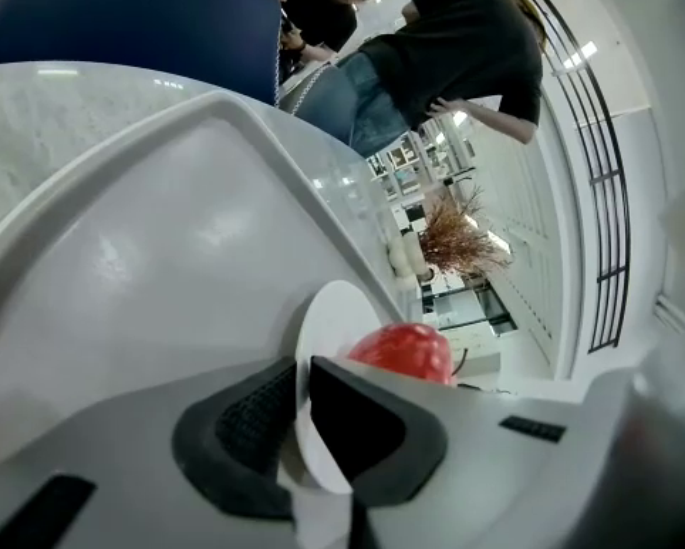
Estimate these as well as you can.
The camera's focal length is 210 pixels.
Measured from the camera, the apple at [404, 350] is 0.135 m away.
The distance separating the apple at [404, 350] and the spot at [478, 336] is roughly 4.395 m.
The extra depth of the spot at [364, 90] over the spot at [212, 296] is 0.485 m.
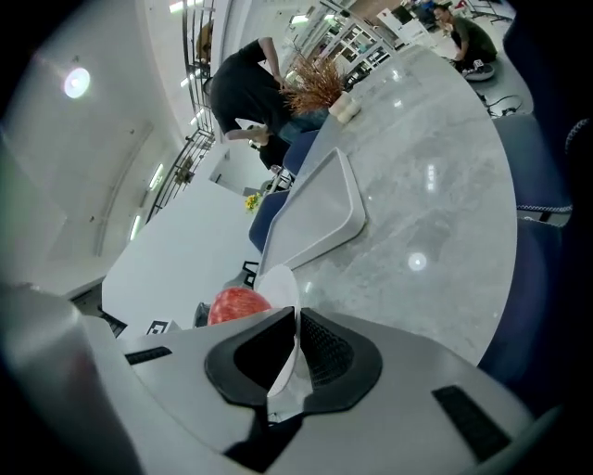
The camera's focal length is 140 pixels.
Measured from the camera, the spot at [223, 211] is 2.691 m away.
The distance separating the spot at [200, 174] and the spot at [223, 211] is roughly 1.878 m.
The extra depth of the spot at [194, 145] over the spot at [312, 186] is 2.918 m.
